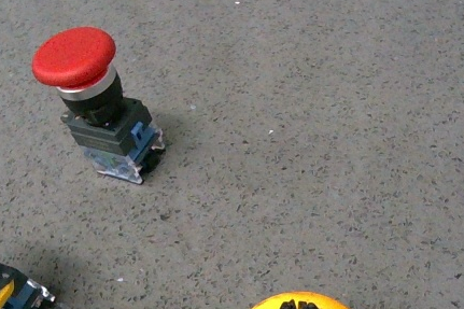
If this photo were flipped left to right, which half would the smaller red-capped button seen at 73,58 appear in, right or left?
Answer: right
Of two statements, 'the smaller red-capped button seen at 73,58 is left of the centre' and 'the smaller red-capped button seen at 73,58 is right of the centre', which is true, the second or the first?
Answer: the first
